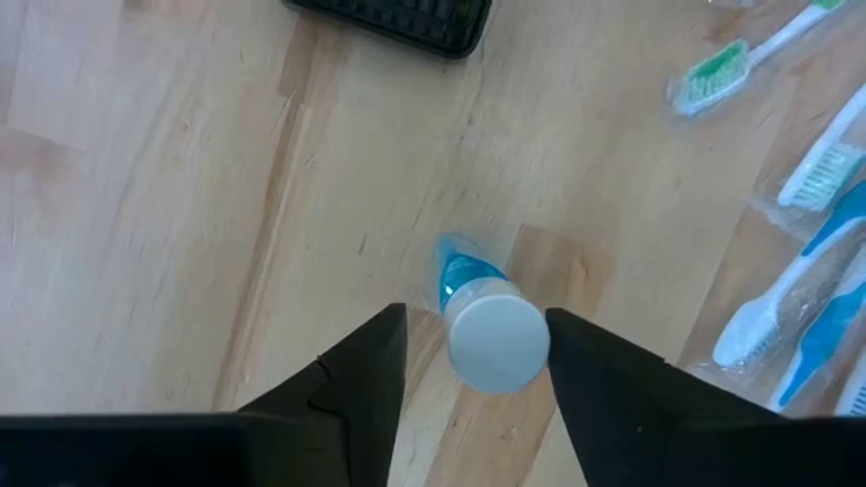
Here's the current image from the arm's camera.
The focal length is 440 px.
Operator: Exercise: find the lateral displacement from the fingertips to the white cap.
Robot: I need to move sideways to line up with the white cap, and the move is 0.2 centimeters right.
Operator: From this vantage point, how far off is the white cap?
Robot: Looking through the camera, the white cap is about 9.0 centimeters away.
